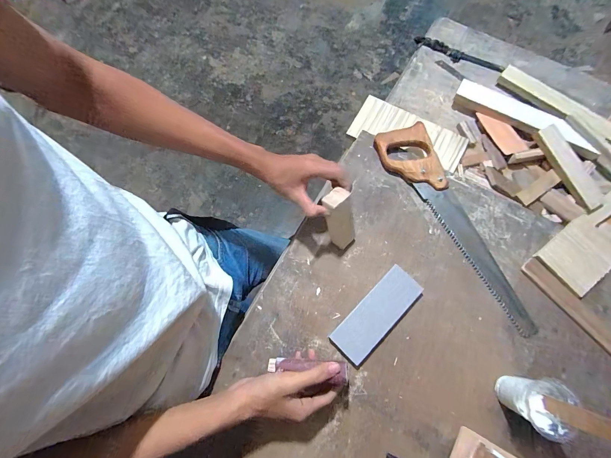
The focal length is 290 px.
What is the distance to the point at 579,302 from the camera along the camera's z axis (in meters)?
0.494

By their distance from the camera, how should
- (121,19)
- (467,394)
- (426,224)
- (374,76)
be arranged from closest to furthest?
(467,394)
(426,224)
(374,76)
(121,19)

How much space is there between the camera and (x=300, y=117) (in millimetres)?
1641

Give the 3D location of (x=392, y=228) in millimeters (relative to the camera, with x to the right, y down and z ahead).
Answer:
(161, -2, 545)

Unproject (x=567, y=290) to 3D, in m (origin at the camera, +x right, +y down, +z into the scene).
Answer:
(0.445, 0.105, 0.499)

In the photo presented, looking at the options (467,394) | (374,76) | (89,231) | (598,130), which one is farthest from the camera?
(374,76)

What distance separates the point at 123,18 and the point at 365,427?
258.7 centimetres

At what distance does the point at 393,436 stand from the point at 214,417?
284 mm

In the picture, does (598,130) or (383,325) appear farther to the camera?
(598,130)

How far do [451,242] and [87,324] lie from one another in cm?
53.5

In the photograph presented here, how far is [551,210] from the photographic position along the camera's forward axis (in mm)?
579

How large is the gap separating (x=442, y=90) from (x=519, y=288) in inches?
18.24

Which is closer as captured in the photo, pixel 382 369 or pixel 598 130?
pixel 382 369

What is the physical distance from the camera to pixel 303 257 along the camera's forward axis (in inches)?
20.86

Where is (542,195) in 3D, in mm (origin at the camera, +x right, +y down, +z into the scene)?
(470, -66, 583)

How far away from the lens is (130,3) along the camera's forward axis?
77.51 inches

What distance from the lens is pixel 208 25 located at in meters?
1.815

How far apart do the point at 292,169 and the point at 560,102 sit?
2.024 ft

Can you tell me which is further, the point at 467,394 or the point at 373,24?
the point at 373,24

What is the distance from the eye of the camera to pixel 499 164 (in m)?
0.613

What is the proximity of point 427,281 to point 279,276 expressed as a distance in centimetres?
26.1

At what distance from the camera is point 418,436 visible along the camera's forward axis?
0.452 metres

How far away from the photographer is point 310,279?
52.1cm
